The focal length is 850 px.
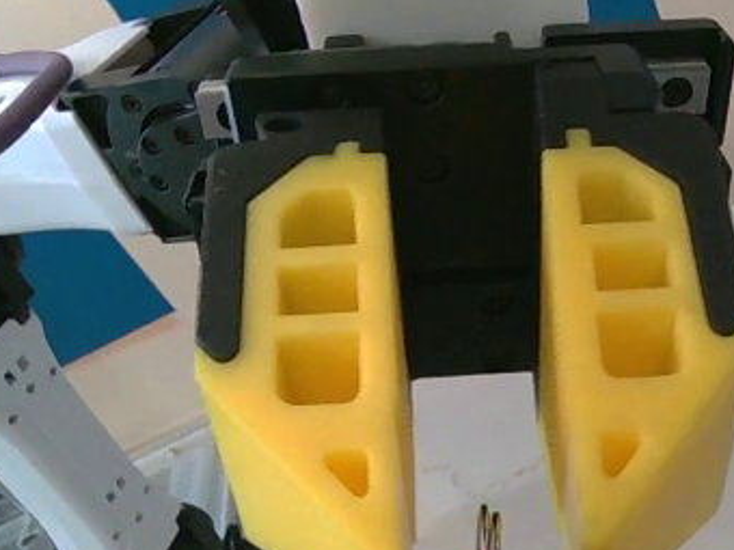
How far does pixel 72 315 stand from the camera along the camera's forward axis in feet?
2.833

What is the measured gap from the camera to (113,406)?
0.922 m

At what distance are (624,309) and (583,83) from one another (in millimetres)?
44

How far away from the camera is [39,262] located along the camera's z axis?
2.722 ft

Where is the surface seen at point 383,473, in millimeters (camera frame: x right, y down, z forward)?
(2, 23, 98)

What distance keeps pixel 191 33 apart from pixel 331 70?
0.161 m

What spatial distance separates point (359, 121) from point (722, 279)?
0.061 metres

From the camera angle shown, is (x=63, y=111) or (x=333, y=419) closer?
(x=333, y=419)

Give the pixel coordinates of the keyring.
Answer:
[488,542]

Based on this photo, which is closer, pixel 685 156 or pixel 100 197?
pixel 685 156

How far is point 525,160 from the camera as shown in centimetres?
14.7

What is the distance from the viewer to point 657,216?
11.6cm

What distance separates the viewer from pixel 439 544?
63.4 cm

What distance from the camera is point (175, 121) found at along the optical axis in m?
0.256

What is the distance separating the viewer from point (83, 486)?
1.690 feet

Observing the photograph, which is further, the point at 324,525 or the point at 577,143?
the point at 577,143

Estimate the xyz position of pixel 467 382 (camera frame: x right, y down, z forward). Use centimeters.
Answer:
(9.2, 9.8, 76.4)

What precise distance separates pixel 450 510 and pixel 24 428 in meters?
0.322
